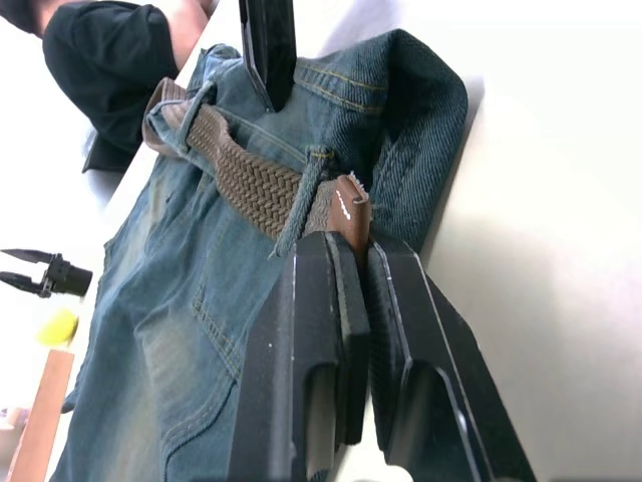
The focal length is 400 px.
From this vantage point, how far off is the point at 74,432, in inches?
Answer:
13.7 in
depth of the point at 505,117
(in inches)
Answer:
4.9 in
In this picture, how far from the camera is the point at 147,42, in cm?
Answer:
80.2 cm
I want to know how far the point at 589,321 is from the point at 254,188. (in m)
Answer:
0.139 m
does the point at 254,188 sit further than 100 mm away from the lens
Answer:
yes
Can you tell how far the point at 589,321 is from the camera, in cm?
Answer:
8.9 cm
